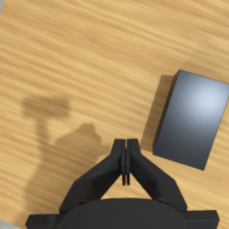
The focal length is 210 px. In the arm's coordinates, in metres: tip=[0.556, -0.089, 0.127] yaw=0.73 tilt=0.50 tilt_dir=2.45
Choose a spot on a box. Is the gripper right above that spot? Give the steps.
Box: pixel (191, 119)
Going straight down, the gripper lands at: (140, 122)
Gap right in the picture ≈ 0.077 m
Gap up in the picture ≈ 0.010 m
Picture right, in the arm's axes = (cos(yaw), sin(yaw)) = (cos(0.73), sin(0.73)) = (0.745, 0.667)
Picture up, in the arm's axes = (-sin(yaw), cos(yaw)) = (-0.667, 0.745)
Move = gap right × picture right + gap up × picture up = 0.077 × (0.745, 0.667) + 0.010 × (-0.667, 0.745) = (0.051, 0.059) m
New position = tip + move = (0.556, -0.089) + (0.051, 0.059) = (0.607, -0.030) m
Length of the move = √(0.051² + 0.059²) = 0.078 m
Lined up (within 0.02 m)? 0.078 ≥ 0.02, so no
